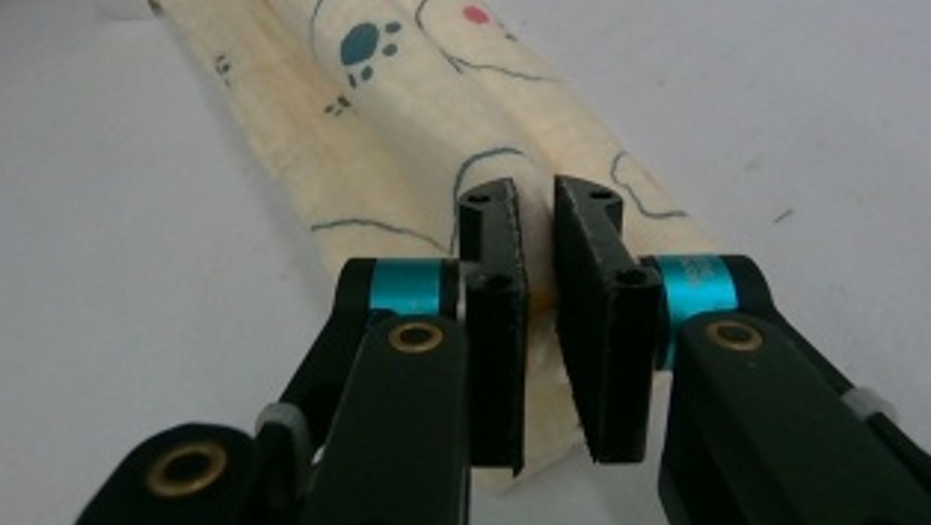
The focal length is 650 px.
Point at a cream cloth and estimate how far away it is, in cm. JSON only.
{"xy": [401, 108], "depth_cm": 15.6}
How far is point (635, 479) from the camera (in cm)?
11.9
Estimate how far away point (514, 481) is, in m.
0.12
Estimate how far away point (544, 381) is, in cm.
10.4
